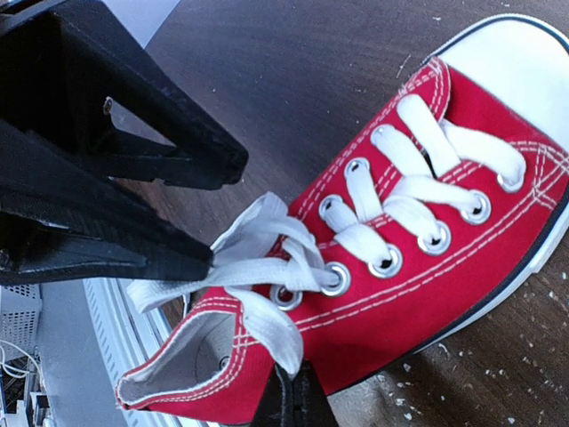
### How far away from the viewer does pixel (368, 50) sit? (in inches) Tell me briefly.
Relative to the camera, pixel (368, 50) sits at a depth of 6.7 inches.

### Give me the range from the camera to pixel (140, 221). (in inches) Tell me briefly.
In this image, the depth of pixel (140, 221) is roughly 2.2 inches.

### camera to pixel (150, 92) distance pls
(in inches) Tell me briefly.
The camera sees pixel (150, 92) at a depth of 2.8 inches.

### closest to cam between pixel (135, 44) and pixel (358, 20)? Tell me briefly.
The nearer to the camera, of pixel (135, 44) and pixel (358, 20), is pixel (135, 44).

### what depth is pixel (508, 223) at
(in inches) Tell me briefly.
The estimated depth of pixel (508, 223) from the camera is 2.9 inches.

